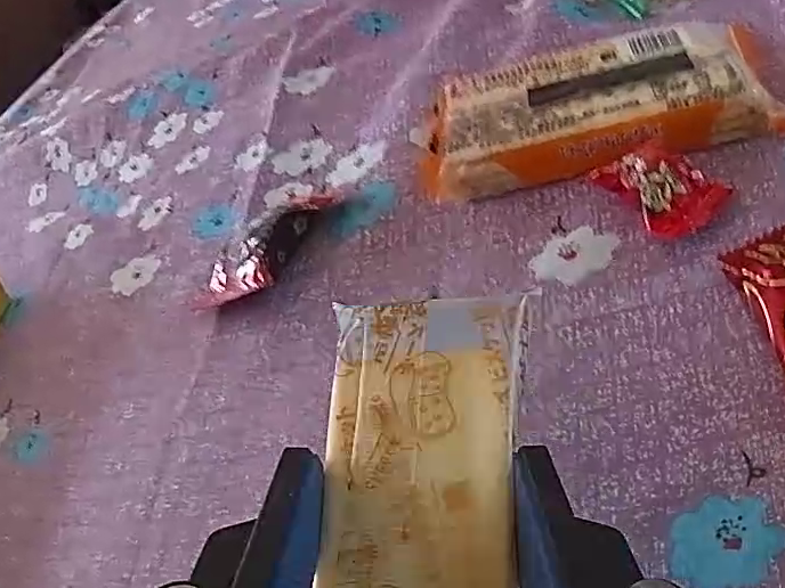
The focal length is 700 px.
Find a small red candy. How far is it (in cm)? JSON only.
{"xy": [679, 199], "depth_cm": 18.9}
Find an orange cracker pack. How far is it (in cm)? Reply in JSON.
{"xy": [547, 117], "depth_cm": 22.5}
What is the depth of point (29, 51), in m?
1.44
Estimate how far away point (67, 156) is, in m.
0.39
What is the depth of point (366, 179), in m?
0.26
